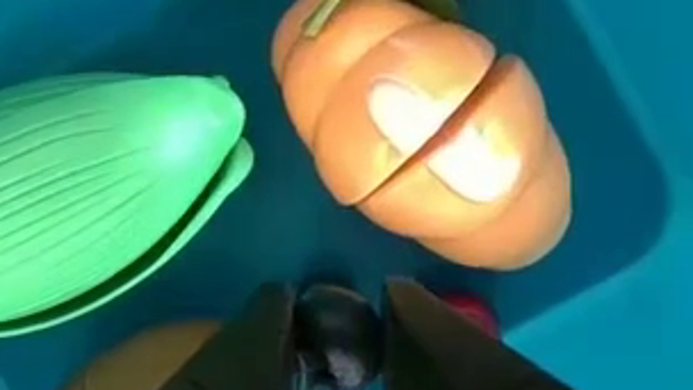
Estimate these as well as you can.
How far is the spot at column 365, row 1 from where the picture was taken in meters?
Close to 0.144 meters.
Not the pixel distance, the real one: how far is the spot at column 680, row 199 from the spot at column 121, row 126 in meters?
It's about 0.121 meters.
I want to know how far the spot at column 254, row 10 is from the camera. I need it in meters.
0.164 meters or so.
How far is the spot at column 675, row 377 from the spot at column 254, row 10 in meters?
Somewhere around 0.114 meters.
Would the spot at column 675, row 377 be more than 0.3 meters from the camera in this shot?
no
